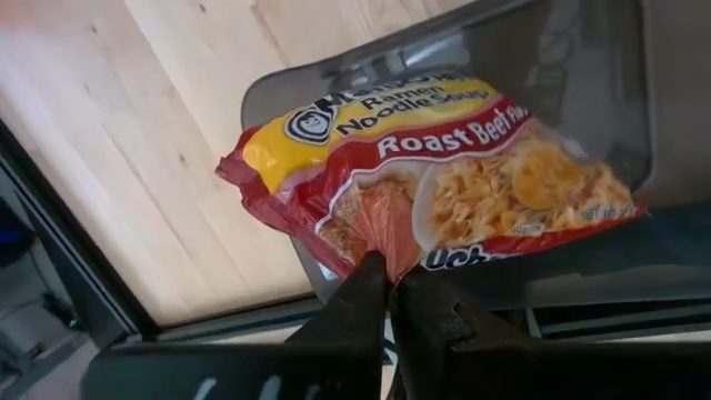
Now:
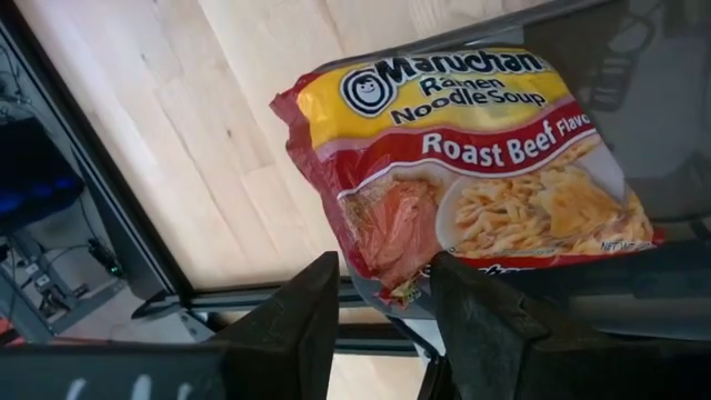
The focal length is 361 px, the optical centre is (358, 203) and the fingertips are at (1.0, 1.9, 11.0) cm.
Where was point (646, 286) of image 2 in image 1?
[589, 264]
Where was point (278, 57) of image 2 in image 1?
[223, 75]
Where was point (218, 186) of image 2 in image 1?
[174, 213]
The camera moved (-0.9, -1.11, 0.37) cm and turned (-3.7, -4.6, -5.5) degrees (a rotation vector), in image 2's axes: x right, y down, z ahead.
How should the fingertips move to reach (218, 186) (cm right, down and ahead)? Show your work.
In image 1: (174, 213)
Lens distortion: small
Without the rotation = (174, 213) rotated by (3.7, 4.6, 5.5) degrees = (210, 174)
Disparity in y = 174 - 186 = -12 px
Pixels from centre = 174 - 203 = -29 px
Depth = (focal length * move down - pixels from centre * move ahead) / disparity = (361 * (-1.11) - (-29) * 0.37) / (-12) = (-400.71 - (-10.73)) / (-12) = -389.98 / (-12) = 32.5 cm
Right of the camera = (x - centre x) * depth / focal length = (218 - 358) * 32.5 / 361 = -12.6 cm
Down from the camera = (y - centre y) * depth / focal length = (186 - 203) * 32.5 / 361 = -1.5 cm
From the fingertips = (right, down, depth) - fingertips = (-12.6, -1.5, 32.5) - (1.0, 1.9, 11.0) = (-13.6, -3.4, 21.5) cm
Would the fingertips close on that exact spot? no
